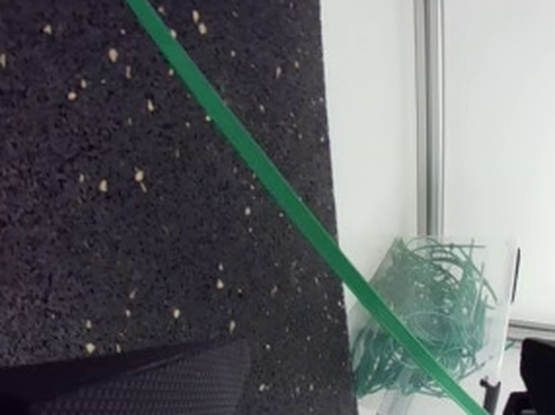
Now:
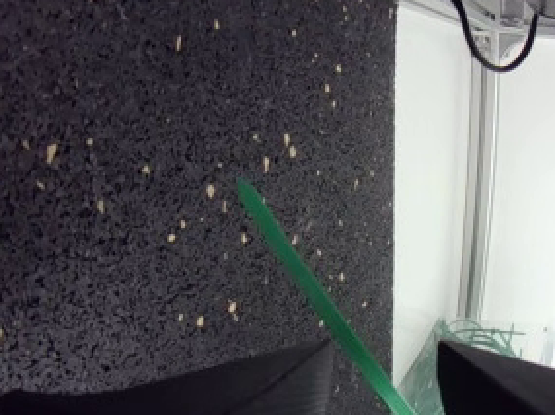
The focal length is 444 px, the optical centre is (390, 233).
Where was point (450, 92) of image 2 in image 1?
[389, 5]
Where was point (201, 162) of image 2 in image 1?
[104, 27]
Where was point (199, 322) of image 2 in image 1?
[104, 188]
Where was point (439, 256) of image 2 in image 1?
[388, 170]
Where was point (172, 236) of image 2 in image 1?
[73, 95]
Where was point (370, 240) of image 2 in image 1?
[300, 133]
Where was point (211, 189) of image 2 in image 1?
[113, 54]
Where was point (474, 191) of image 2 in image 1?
[423, 109]
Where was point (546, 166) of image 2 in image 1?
[495, 80]
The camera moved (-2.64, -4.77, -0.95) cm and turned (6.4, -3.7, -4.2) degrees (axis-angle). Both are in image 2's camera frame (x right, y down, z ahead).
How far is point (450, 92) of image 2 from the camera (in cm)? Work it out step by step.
Same point in image 1: (389, 5)
Lens distortion: too large to triangulate
Estimated depth ≈ 54.7 cm
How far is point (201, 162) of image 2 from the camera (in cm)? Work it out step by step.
Same point in image 1: (104, 27)
Lens distortion: too large to triangulate
Estimated depth ≈ 16.5 cm
